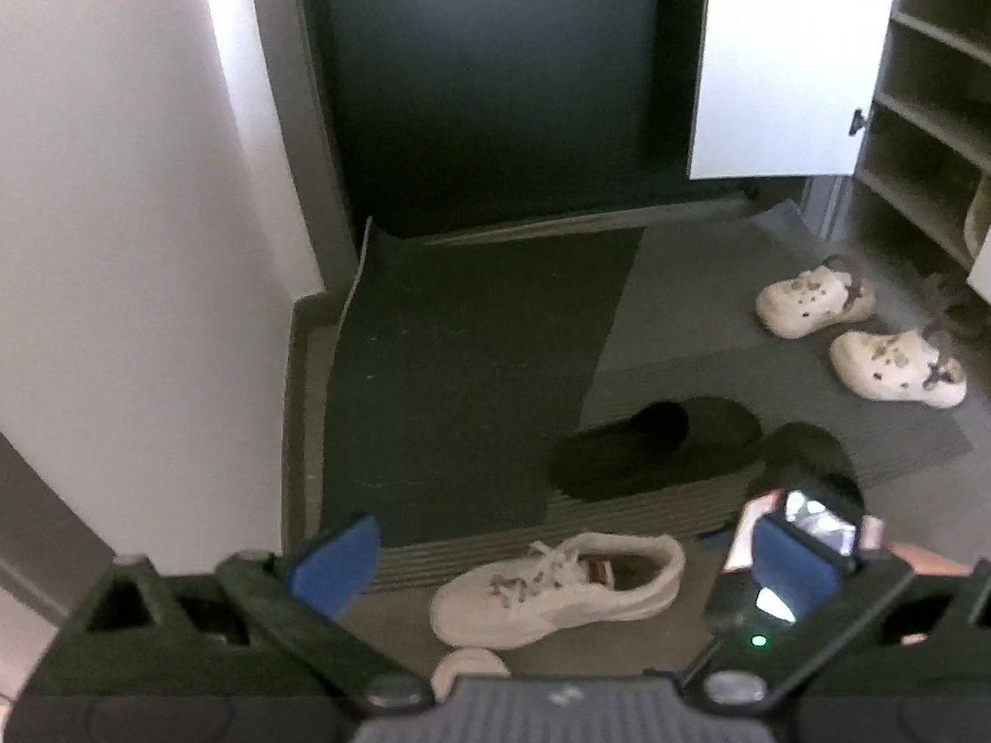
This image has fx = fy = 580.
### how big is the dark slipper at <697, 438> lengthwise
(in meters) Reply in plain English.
Along its longest axis, the dark slipper at <697, 438> measures 0.292m.

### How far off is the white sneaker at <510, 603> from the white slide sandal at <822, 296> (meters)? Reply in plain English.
Going straight from the white slide sandal at <822, 296> to the white sneaker at <510, 603> covers 0.705m.

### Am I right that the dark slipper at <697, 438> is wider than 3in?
Yes

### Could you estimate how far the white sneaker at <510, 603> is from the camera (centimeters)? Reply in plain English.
Measured from the camera, the white sneaker at <510, 603> is 54.4cm away.

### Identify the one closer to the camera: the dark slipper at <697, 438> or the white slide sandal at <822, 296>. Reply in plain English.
Of the dark slipper at <697, 438> and the white slide sandal at <822, 296>, the one in front from the camera's view is the dark slipper.

